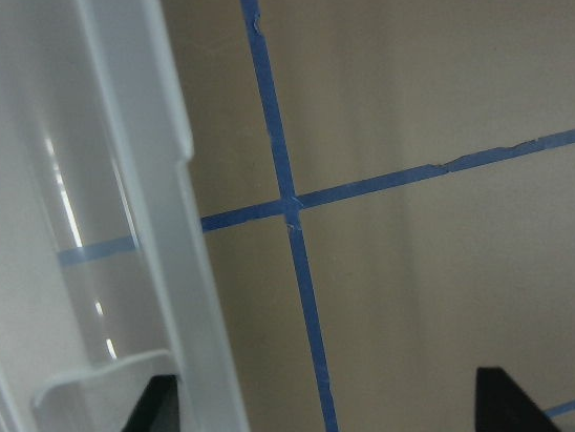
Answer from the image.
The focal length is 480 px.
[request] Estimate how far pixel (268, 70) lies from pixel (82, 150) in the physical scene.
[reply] 123 mm
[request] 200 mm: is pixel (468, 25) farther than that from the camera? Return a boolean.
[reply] True
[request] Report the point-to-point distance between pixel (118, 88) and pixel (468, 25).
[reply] 229 mm
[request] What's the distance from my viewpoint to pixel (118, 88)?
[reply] 287 mm
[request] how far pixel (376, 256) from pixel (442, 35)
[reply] 158 mm
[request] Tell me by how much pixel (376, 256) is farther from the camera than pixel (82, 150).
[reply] 59 mm
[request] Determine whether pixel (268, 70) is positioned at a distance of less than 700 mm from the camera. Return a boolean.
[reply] True
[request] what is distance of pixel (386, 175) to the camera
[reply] 336 mm
